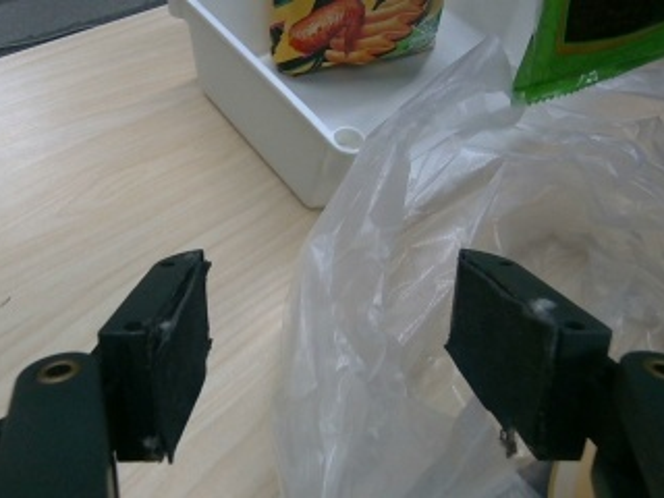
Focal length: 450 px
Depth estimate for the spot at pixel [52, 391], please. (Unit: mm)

59

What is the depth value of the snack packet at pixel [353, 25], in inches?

13.0

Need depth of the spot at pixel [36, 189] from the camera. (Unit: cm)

27.5

